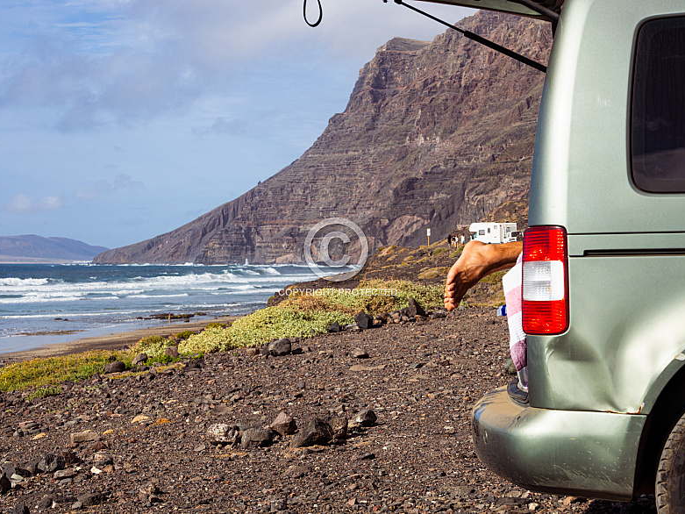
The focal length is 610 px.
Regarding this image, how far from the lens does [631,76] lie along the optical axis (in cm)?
249

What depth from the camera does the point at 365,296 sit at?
16.2 m

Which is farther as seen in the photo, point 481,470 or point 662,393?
point 481,470

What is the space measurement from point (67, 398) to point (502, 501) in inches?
289

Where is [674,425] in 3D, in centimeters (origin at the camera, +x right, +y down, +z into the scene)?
(128, 65, 237)

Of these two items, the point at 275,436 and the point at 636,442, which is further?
the point at 275,436

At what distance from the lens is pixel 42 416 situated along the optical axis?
8.04 metres

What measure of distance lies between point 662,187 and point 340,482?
9.70 ft

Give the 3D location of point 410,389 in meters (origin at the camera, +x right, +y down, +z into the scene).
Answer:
(0.79, 1.55, 7.15)

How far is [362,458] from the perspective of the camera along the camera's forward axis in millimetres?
4837

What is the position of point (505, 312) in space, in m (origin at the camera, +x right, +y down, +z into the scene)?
(0.90, 0.31, 3.40)

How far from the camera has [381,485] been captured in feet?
13.9

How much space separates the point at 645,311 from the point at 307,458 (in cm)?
334

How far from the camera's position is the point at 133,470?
16.7 ft

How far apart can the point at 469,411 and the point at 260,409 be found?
94.3 inches

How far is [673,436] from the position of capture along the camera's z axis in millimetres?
2352

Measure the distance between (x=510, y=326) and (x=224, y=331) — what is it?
11.0 metres

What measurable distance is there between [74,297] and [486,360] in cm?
4763

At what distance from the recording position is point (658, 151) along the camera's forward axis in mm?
2430

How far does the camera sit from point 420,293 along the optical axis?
18.0 metres

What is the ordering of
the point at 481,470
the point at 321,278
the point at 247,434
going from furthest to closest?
the point at 321,278, the point at 247,434, the point at 481,470

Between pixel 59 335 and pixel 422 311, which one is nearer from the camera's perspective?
pixel 422 311

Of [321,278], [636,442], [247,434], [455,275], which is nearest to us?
[636,442]
